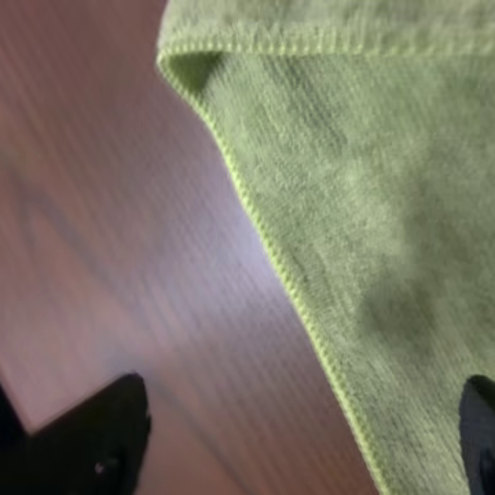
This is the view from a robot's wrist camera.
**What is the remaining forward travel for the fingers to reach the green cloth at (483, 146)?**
2.1 cm.

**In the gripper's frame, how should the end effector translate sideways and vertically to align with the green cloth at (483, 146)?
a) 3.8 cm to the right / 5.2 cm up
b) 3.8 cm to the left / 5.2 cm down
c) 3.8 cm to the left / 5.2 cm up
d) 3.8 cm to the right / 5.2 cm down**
a

